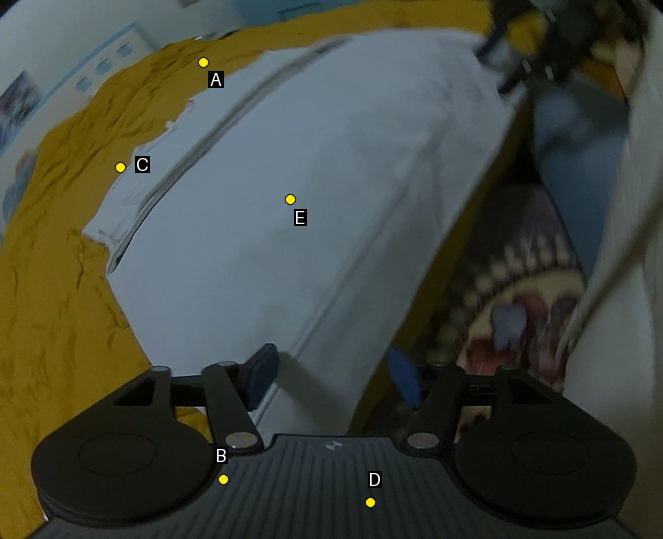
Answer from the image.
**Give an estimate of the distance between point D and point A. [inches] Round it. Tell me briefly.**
They're about 47 inches apart.

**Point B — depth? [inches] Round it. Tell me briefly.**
That's 2 inches.

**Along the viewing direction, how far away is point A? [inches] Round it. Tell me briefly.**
Depth: 32 inches.

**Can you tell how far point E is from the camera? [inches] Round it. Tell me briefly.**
8 inches from the camera.

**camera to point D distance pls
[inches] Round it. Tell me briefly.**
Somewhere near 2 inches.

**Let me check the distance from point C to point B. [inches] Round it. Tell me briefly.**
The distance is about 26 inches.

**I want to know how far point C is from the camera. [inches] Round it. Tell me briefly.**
19 inches.

